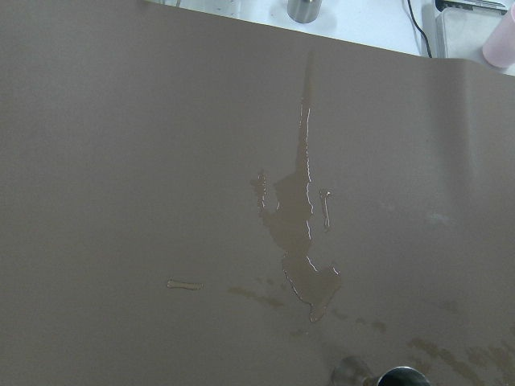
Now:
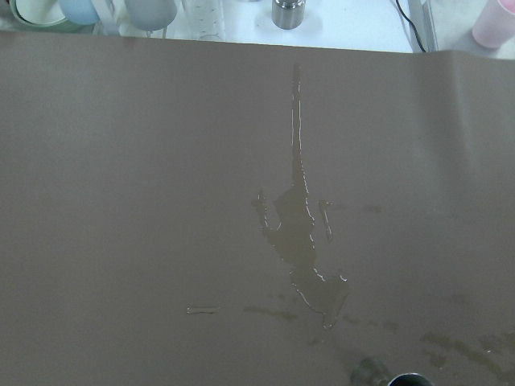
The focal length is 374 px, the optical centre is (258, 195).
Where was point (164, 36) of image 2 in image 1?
[179, 5]
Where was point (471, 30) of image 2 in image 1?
[481, 48]
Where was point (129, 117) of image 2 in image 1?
[132, 79]
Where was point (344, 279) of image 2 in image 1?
[337, 272]
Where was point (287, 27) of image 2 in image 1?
[301, 21]
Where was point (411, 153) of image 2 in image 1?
[416, 154]
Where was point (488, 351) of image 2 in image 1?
[474, 364]
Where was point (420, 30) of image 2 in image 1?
[431, 41]
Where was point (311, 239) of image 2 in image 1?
[307, 227]
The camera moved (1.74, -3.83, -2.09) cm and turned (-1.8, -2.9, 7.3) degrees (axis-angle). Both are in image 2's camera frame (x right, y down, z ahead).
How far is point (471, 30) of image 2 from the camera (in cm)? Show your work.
In image 1: (481, 48)
Lens distortion: small
Corrected for the turn = (481, 48) rotated by (1.8, 2.9, -7.3) degrees = (488, 0)
Parallax in y = 0 - 30 = -30 px
Pixels from centre = 0 - 195 = -195 px
Depth = (focal length * move down - pixels from centre * move ahead) / parallax = (374 * (-3.83) - (-195) * (-2.09)) / (-30) = (-1432.42 - 407.55) / (-30) = -1839.97 / (-30) = 61.3 cm
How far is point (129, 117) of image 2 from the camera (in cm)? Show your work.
In image 1: (132, 79)
Lens distortion: small
Corrected for the turn = (132, 79) rotated by (1.8, 2.9, -7.3) degrees = (137, 84)
Parallax in y = 84 - 117 = -33 px
Pixels from centre = 84 - 195 = -111 px
Depth = (focal length * move down - pixels from centre * move ahead) / parallax = (374 * (-3.83) - (-111) * (-2.09)) / (-33) = (-1432.42 - 231.99) / (-33) = -1664.41 / (-33) = 50.4 cm
